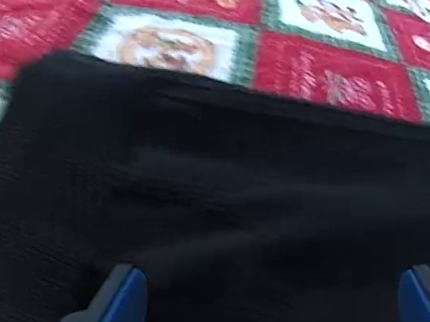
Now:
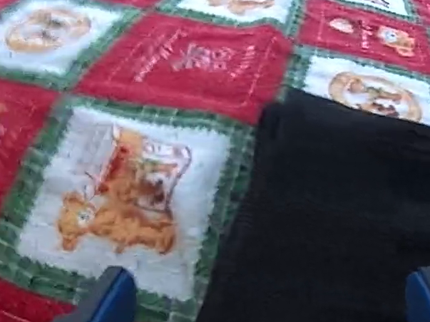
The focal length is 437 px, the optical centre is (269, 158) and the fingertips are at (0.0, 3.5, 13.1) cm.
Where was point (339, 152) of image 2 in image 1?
[68, 103]
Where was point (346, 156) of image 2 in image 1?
[75, 107]
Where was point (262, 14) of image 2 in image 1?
out of view
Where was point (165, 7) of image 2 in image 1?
out of view
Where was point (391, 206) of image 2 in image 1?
[128, 154]
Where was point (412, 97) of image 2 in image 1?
[211, 46]
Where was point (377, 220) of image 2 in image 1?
[102, 167]
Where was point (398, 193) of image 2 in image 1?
[140, 141]
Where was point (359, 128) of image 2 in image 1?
[97, 80]
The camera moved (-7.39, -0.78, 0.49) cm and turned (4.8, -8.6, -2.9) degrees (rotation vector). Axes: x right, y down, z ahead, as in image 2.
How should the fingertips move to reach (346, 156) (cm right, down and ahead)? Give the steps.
Same point in image 1: (75, 107)
Lens distortion: large, but it mostly cancels out here
Without the rotation = (75, 107) rotated by (-4.8, 8.6, 2.9) degrees = (152, 138)
Disparity in x = 152 - 346 = -194 px
Pixels from centre = 152 - 269 = -117 px
Depth = (focal length × move right - pixels from centre × move ahead) / disparity = (437 × (-7.39) - (-117) × 0.49) / (-194) = (-3229.43 - (-57.33)) / (-194) = -3172.1 / (-194) = 16.4 cm
Right of the camera = (x - centre x) × depth / focal length = (346 - 269) × 16.4 / 437 = 2.9 cm
Down from the camera = (y - centre y) × depth / focal length = (156 - 158) × 16.4 / 437 = -0.1 cm
From the fingertips = (right, down, depth) - fingertips = (2.9, -0.1, 16.4) - (0.0, 3.5, 13.1) = (2.9, -3.6, 3.3) cm
Between the fingers? no
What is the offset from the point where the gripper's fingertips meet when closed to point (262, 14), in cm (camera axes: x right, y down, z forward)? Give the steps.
Same point in image 1: out of view, so can't triangulate
Estimated depth ≈ 27.6 cm
Right of the camera ≈ -0.5 cm
Down from the camera ≈ -9.4 cm
From the fingertips = (right, down, depth) - fingertips = (-0.5, -9.4, 27.6) - (0.0, 3.5, 13.1) = (-0.5, -12.9, 14.5) cm
Between the fingers? no
